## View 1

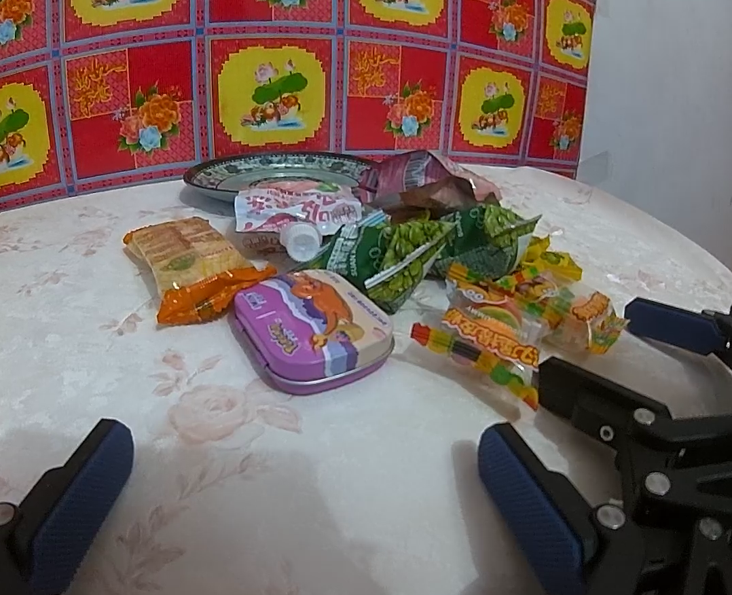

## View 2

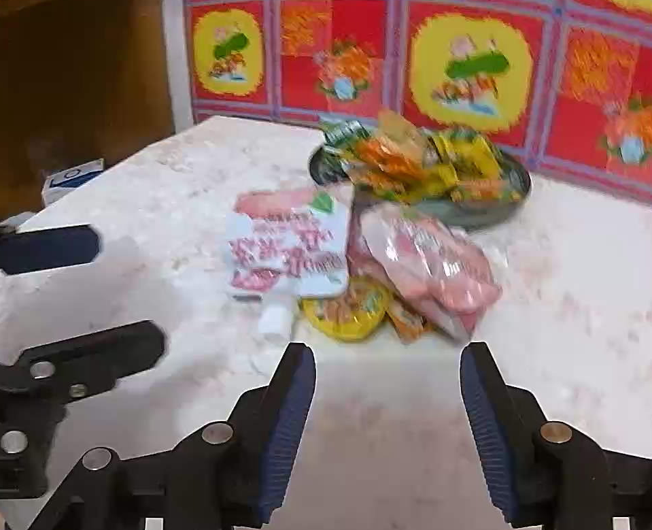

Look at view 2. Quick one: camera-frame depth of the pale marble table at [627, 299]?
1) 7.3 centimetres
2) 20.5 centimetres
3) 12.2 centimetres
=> 2
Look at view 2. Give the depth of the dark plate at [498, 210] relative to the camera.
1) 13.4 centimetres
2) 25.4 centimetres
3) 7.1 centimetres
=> 2
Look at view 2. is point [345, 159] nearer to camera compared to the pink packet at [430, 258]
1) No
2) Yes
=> 1
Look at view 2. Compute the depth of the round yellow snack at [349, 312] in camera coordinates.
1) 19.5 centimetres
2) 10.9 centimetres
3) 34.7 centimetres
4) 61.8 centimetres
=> 1
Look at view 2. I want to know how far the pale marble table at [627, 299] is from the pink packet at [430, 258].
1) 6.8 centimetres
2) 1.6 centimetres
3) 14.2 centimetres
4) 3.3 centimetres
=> 3
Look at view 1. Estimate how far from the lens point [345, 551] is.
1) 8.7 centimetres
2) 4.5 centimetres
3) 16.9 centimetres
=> 1
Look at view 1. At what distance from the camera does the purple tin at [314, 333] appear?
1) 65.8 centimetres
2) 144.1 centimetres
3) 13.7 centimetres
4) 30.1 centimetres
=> 3
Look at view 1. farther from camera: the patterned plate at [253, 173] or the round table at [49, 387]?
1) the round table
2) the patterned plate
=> 2
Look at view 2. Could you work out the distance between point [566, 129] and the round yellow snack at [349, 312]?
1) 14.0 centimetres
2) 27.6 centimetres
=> 2
